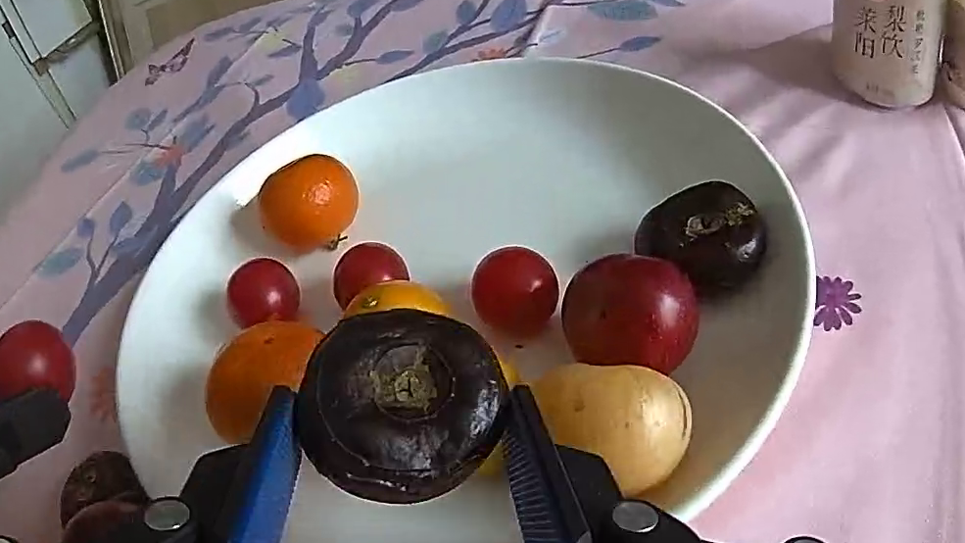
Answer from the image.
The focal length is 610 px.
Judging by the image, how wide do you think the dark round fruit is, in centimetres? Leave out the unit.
3.9

